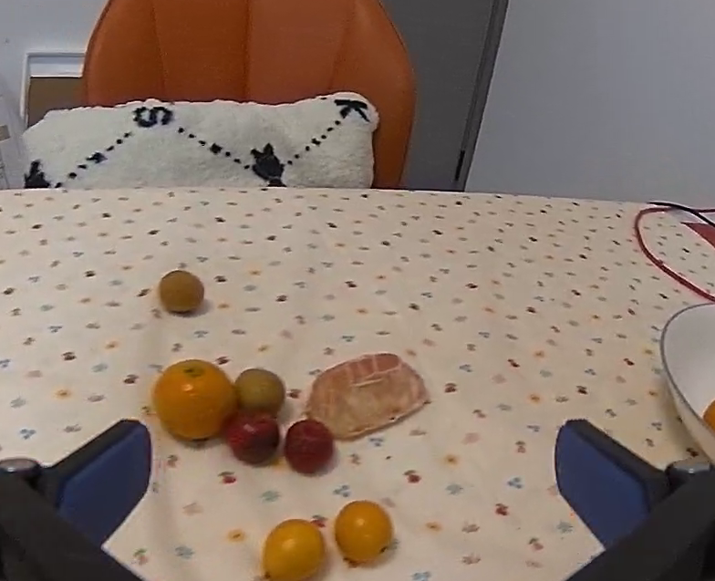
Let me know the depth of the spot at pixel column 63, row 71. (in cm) 164.2 centimeters, roughly.
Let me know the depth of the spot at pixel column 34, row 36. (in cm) 161.8 centimeters, roughly.
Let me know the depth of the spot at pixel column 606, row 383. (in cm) 41.0 centimeters, roughly.
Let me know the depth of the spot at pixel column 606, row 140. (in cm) 153.1 centimeters, roughly.
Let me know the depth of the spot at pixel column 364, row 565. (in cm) 27.0 centimeters, roughly.
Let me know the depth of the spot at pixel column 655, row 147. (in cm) 136.9 centimeters, roughly.
